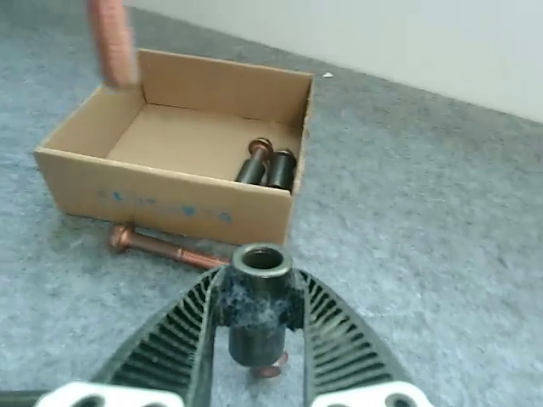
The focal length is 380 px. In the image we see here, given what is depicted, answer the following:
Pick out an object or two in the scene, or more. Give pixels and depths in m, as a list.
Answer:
- black sleeve (257, 299): 0.107 m
- loose bolt (162, 248): 0.237 m
- box (162, 203): 0.234 m

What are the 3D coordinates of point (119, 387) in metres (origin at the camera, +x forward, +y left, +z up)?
(0.075, 0.032, -0.036)

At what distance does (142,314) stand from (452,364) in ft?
0.56

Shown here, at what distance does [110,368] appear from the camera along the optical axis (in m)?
0.08

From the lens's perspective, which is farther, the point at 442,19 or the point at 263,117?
the point at 442,19

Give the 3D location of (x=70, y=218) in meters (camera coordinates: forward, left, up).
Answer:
(0.258, 0.142, -0.010)

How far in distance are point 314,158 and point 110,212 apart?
0.541 ft

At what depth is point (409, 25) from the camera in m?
0.40

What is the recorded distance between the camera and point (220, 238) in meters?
0.25

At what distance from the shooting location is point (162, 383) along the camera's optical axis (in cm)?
7.9

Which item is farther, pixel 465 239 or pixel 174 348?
pixel 465 239

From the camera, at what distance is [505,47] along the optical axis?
0.37 m

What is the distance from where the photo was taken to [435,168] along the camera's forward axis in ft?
1.08

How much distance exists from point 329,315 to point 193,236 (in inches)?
6.61

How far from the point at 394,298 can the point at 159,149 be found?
214 mm

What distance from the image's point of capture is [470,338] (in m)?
0.22

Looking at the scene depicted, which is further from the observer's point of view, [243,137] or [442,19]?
[442,19]

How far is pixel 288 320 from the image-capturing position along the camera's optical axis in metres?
0.11
